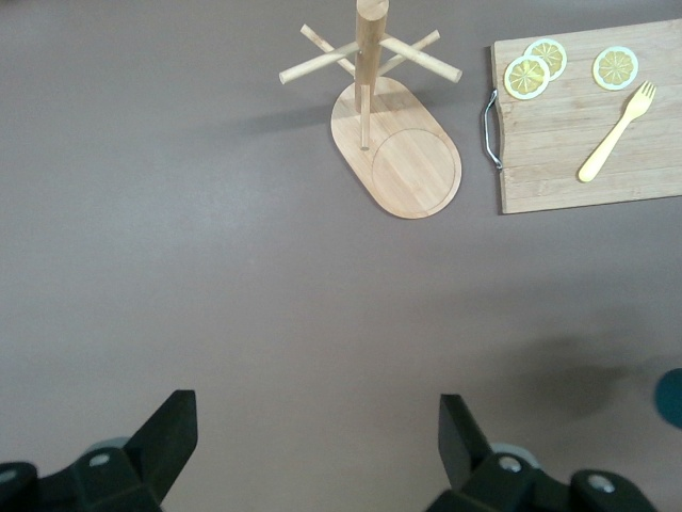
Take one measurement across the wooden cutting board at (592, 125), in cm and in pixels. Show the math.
Real size ≈ 23.7 cm
Edge pixels: (584, 32), (600, 203)
Size in the image = √((600 − 584)² + (203 − 32)²) = 172 px
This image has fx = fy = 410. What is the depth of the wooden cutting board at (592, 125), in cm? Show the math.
Depth = focal length × real size / size in the image = 410 × 23.7 / 172 = 56.5 cm
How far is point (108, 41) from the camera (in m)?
0.60
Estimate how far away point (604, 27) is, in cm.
57.0
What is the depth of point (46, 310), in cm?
63.2
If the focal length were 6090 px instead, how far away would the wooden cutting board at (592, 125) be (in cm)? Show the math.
Depth = focal length × real size / size in the image = 6090 × 23.7 / 172 = 839.1 cm
